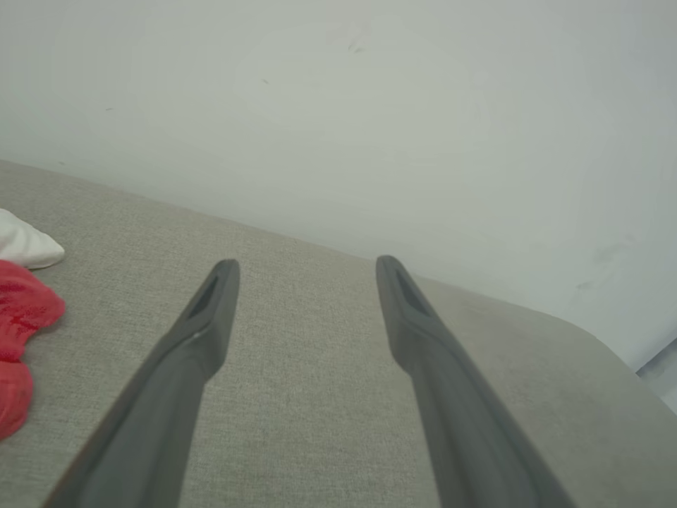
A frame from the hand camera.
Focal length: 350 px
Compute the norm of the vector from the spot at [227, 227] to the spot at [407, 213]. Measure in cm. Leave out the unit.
36

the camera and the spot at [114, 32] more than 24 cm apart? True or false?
True

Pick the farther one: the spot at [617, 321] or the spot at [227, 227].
spot at [617, 321]

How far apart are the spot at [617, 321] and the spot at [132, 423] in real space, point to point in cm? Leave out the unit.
121

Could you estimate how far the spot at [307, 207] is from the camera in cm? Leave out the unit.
62

